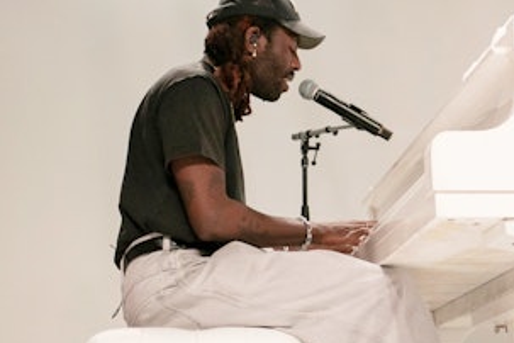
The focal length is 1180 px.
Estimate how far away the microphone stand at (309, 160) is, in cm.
321.9
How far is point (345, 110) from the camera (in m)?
2.818
